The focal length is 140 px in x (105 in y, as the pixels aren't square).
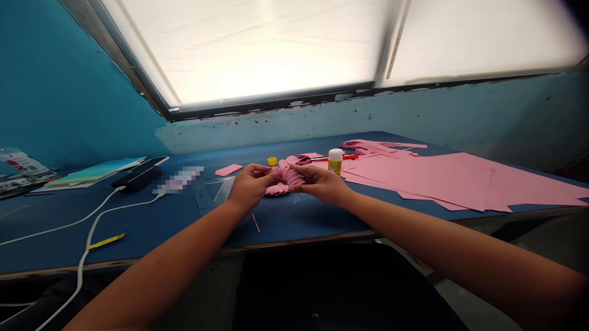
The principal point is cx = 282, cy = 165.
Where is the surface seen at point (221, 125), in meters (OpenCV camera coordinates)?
(-0.306, -0.262, 0.719)

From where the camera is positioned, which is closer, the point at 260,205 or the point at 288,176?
the point at 288,176

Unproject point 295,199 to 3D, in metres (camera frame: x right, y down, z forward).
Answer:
(0.029, 0.099, 0.315)

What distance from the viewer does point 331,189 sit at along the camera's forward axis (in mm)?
230

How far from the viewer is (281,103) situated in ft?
2.21

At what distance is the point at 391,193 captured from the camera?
0.30 metres

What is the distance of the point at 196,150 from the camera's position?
807 millimetres

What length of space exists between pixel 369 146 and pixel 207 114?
72.4 centimetres

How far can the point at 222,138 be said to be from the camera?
2.506ft

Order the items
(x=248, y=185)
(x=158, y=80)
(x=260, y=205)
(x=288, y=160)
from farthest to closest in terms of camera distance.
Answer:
(x=158, y=80) → (x=288, y=160) → (x=260, y=205) → (x=248, y=185)

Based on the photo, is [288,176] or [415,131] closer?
[288,176]

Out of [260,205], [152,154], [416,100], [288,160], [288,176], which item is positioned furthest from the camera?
[152,154]

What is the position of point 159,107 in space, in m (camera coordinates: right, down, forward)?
(-0.551, -0.349, 0.648)

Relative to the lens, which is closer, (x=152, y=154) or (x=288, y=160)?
(x=288, y=160)

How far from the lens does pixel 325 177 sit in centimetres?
24.5

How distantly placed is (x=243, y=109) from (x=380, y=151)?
2.020 ft

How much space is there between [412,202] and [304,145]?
56.0cm

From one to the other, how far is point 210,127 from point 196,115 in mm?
91

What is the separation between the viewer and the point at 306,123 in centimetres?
74.2

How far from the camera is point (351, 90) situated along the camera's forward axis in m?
0.66

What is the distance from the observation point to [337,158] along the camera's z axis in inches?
12.25

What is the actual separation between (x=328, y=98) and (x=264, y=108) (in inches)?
11.87

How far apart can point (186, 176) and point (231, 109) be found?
1.465 feet
